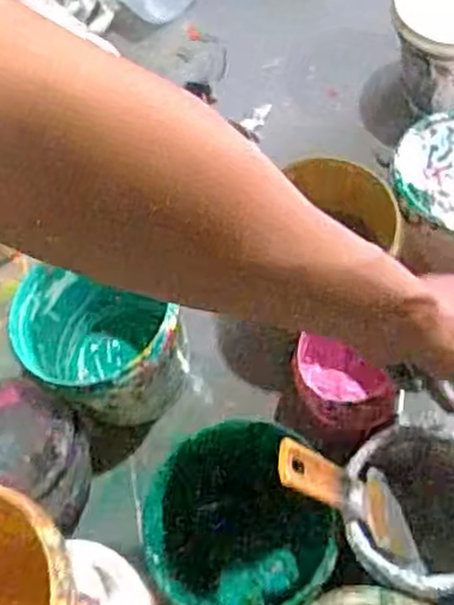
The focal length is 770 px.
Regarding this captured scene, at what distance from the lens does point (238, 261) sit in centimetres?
30.5

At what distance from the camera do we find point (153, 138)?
0.834ft

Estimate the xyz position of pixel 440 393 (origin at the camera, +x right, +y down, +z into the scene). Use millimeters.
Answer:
(147, 62, 532)

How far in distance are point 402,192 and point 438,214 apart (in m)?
0.04

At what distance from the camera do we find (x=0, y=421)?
62.5 centimetres

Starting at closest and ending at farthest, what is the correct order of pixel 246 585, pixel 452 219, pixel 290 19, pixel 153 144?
pixel 153 144 → pixel 246 585 → pixel 452 219 → pixel 290 19

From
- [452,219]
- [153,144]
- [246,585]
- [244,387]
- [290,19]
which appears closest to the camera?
[153,144]

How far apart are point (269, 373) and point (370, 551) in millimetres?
254

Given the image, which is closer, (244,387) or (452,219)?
(452,219)

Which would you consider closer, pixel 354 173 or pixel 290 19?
pixel 354 173

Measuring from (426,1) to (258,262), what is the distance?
48.6cm

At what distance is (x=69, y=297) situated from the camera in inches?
26.64

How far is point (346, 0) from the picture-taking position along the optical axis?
34.94 inches

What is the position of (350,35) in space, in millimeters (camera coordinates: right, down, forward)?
(147, -321, 888)

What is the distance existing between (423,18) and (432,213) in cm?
21.3

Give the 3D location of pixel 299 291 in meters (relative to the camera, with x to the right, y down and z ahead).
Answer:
(0.034, -0.006, 0.359)

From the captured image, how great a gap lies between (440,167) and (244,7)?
452 mm

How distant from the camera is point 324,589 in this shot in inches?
19.12

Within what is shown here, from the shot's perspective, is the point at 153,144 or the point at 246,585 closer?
the point at 153,144

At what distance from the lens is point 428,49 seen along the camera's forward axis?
2.199 feet

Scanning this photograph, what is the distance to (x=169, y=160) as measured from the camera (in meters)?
0.26

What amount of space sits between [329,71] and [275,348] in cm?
37.6

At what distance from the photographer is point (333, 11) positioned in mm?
900
